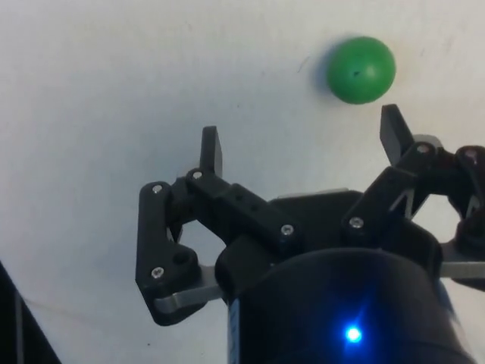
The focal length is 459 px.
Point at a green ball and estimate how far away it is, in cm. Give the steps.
Location: (361, 70)
Opposite edges: (325, 70), (395, 70)
Apparent size = 395 − 325 = 70 px
True size ≈ 4.4 cm
Depth = focal length × true size / apparent size = 459 × 4.4 / 70 = 28.9 cm
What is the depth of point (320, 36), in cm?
31.7
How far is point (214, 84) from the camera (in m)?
0.341
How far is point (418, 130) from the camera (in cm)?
35.9
